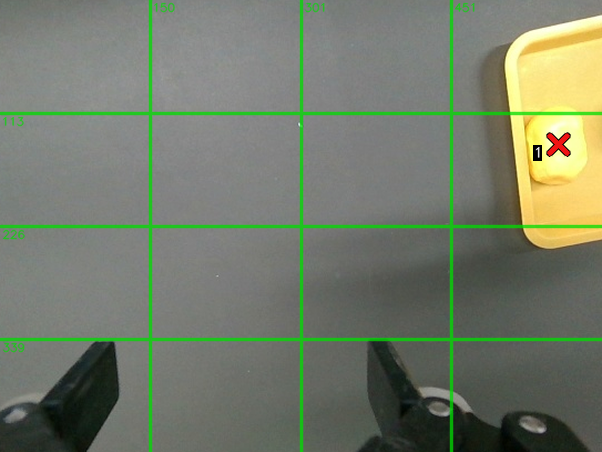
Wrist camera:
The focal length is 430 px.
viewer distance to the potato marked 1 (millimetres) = 484
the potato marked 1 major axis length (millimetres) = 90
